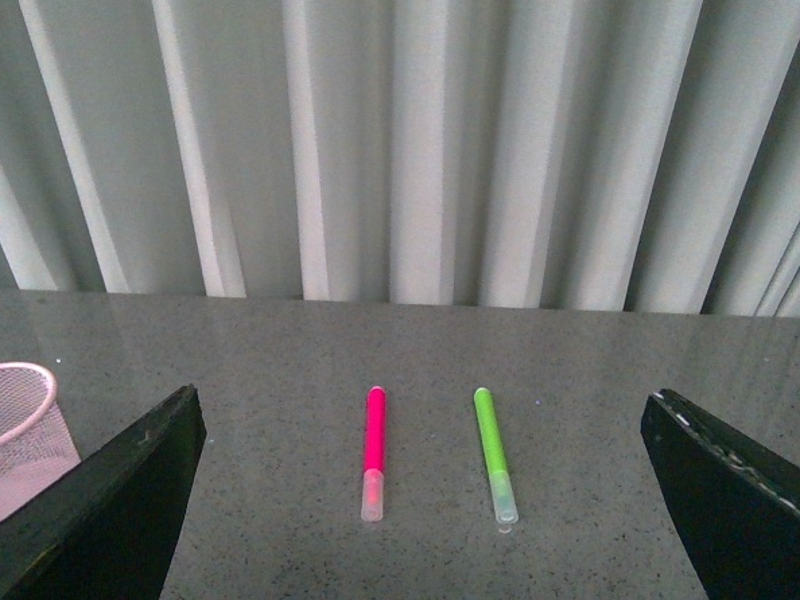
Along the horizontal axis of the image, is the pink pen at (372, 451) left or right of the green marker at (493, 471)? Answer: Left
If the gripper has to get closer to the green marker at (493, 471), which way should it move vertically in the image, down or up? Answer: Down
